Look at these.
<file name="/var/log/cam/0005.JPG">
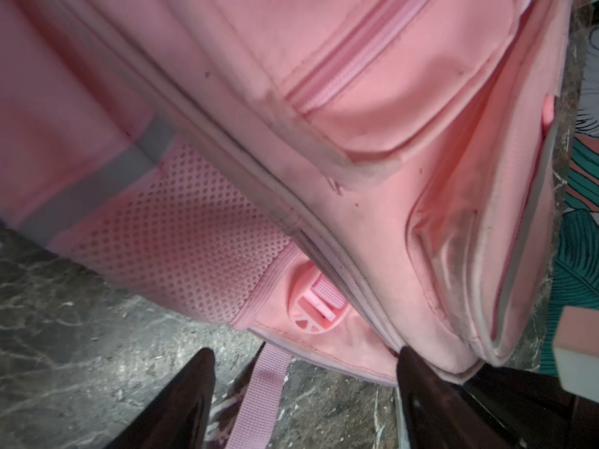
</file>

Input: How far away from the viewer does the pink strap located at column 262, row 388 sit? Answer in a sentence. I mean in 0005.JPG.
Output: The pink strap located at column 262, row 388 has a depth from the camera of 17.4 centimeters.
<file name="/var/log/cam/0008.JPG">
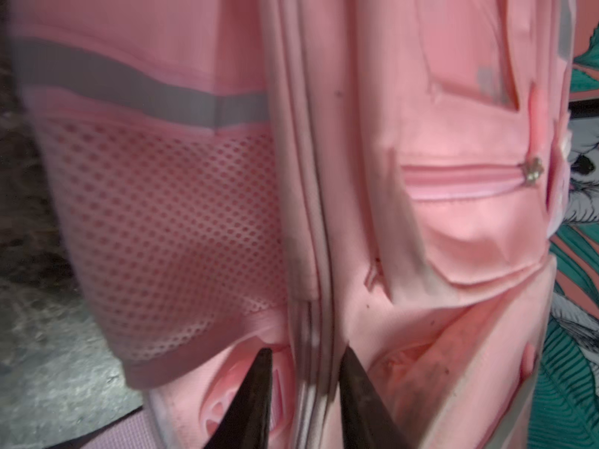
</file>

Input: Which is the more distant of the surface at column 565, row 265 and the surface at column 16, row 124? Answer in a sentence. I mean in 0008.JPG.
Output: Between the surface at column 565, row 265 and the surface at column 16, row 124, the one lying at greater depth is the surface at column 565, row 265.
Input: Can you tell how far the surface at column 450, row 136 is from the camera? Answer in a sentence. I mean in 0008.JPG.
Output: The camera sees the surface at column 450, row 136 at a depth of 7.5 centimeters.
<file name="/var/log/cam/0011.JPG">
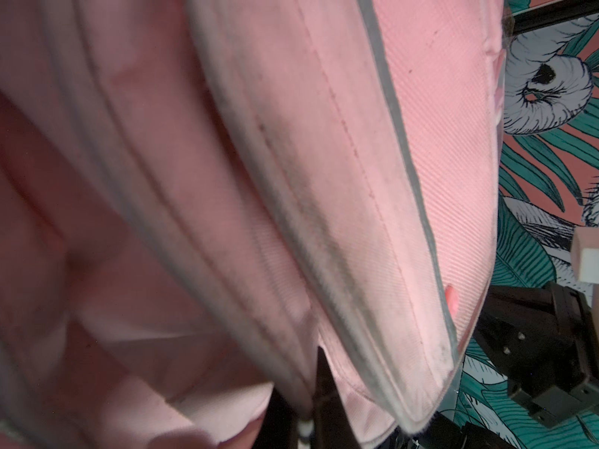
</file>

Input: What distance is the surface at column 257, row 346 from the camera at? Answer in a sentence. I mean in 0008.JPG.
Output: By my estimate, the surface at column 257, row 346 is 11.1 centimeters from the camera.
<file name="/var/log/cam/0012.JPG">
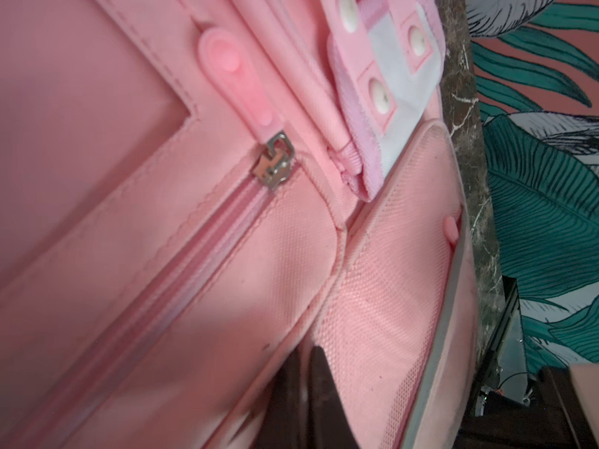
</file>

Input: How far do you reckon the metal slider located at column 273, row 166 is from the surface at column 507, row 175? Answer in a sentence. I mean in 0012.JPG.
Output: The direct distance between the metal slider located at column 273, row 166 and the surface at column 507, row 175 works out to 64.3 centimeters.
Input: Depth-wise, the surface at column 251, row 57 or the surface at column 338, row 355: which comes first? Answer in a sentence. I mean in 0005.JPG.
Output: Of the surface at column 251, row 57 and the surface at column 338, row 355, the camera is closer to the surface at column 251, row 57.
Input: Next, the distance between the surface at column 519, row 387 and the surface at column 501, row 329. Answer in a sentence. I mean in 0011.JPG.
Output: A straight line from the surface at column 519, row 387 to the surface at column 501, row 329 would be 4.2 centimeters long.
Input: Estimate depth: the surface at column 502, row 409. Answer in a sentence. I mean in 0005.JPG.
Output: The picture puts the surface at column 502, row 409 at a depth of 16.5 centimeters.
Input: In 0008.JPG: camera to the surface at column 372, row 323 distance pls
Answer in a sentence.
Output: From where the picture was taken, the surface at column 372, row 323 is about 10.5 centimeters away.
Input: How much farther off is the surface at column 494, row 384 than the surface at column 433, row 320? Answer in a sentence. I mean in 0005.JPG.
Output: The additional distance from the camera to the surface at column 494, row 384, beyond the surface at column 433, row 320, is 4.7 centimeters.
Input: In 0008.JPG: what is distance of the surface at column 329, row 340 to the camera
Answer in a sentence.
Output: The scene depth at the surface at column 329, row 340 is 8.9 centimeters.
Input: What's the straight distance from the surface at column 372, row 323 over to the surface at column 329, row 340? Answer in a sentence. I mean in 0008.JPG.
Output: Measured point to point, the surface at column 372, row 323 and the surface at column 329, row 340 are 2.5 centimeters apart.
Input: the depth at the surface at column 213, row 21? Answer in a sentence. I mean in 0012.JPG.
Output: Along the camera's viewing axis, the surface at column 213, row 21 is 6.7 centimeters out.
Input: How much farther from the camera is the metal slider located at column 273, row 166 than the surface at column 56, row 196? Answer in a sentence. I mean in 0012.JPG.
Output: How much farther the metal slider located at column 273, row 166 is than the surface at column 56, row 196 from the camera: 2.6 centimeters.
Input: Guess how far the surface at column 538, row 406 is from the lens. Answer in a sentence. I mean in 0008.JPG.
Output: The estimated depth of the surface at column 538, row 406 from the camera is 56.9 centimeters.
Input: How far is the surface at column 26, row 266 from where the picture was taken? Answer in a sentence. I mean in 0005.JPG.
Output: The surface at column 26, row 266 is at a depth of 11.1 centimeters.
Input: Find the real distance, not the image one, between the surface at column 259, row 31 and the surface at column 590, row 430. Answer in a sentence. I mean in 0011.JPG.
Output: distance from the surface at column 259, row 31 to the surface at column 590, row 430 is roughly 89.5 centimeters
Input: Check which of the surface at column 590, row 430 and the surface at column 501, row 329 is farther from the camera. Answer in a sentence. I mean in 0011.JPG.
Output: Seen from the camera, of the surface at column 590, row 430 and the surface at column 501, row 329 the further one is the surface at column 590, row 430.
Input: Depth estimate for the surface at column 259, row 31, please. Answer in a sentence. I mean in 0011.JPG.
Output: The surface at column 259, row 31 has a depth from the camera of 4.5 centimeters.
